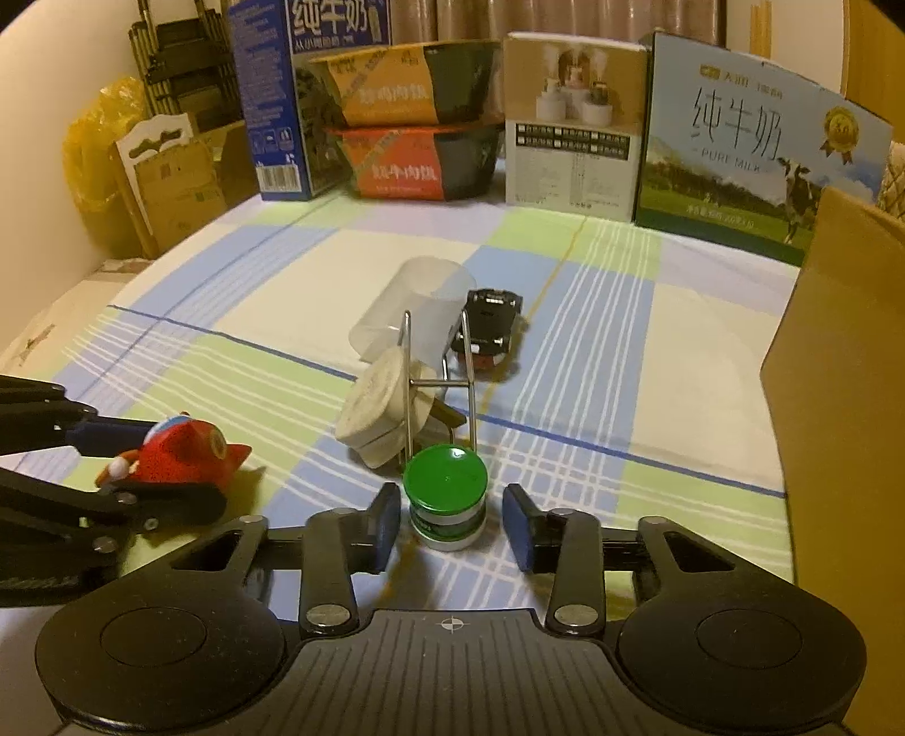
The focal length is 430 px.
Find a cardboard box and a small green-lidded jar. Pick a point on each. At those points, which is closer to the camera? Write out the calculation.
Cardboard box: pixel (287, 108), depth ~ 37.1 cm
Small green-lidded jar: pixel (444, 481), depth ~ 14.7 cm
Depths: 14.7 < 37.1
Closer to the camera: small green-lidded jar
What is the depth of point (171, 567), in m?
0.061
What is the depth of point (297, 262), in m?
0.343
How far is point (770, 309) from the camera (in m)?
0.267
